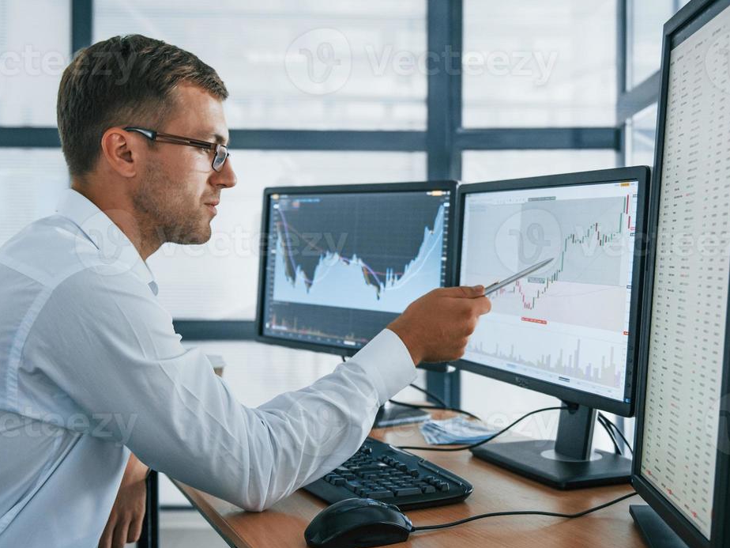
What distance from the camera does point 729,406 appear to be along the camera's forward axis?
717 millimetres

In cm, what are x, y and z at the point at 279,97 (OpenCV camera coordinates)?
(-35, -72, 309)

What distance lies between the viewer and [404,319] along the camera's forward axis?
4.08 ft

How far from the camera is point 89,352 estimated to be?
1040mm

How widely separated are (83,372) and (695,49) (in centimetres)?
90

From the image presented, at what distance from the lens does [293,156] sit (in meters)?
3.10

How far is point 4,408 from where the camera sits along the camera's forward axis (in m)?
1.08

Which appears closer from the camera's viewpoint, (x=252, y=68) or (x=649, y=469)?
(x=649, y=469)

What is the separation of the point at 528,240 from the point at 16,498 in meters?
0.96

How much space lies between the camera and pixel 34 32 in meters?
3.09

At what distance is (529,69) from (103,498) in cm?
247

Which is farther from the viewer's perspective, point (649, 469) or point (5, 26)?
point (5, 26)

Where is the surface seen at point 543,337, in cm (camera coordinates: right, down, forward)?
(33, 12, 137)

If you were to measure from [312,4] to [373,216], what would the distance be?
1.60 metres

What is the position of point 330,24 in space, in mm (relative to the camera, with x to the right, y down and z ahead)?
(-140, -1021, 3084)

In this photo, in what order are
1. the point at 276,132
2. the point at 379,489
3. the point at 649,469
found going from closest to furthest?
the point at 649,469, the point at 379,489, the point at 276,132

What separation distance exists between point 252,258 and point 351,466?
191cm

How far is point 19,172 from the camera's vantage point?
310cm

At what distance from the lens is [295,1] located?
3081mm

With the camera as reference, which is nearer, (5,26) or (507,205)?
(507,205)

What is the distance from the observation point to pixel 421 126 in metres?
3.06

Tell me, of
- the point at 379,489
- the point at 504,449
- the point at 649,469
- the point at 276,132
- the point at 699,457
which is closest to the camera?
the point at 699,457

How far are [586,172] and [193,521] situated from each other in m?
2.45
